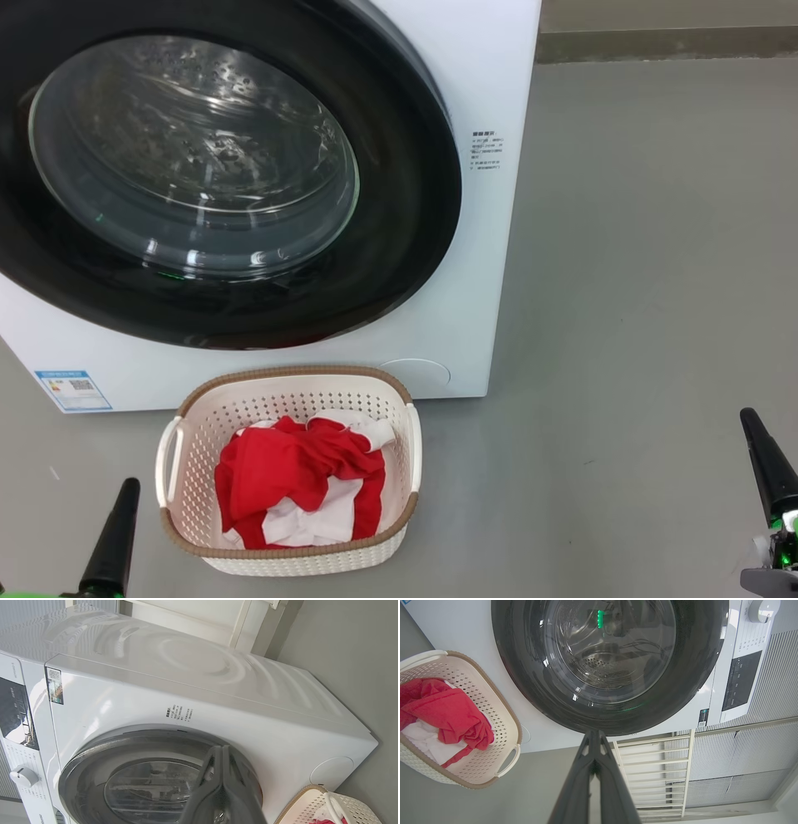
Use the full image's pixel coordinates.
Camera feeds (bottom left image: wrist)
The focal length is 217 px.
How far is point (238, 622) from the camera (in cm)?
117.0
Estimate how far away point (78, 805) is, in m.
0.488
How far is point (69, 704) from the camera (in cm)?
38.2
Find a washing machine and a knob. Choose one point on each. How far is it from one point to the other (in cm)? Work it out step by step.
Washing machine: at (242, 704), depth ≈ 44.7 cm
Knob: at (23, 777), depth ≈ 45.2 cm
Gap across the image ≈ 48.8 cm
Depth gap = 45.2 - 44.7 = 0.5 cm
Total distance = sqrt(gap across the image^2 + depth gap^2) = sqrt(48.8^2 + 0.5^2) = 48.8 cm
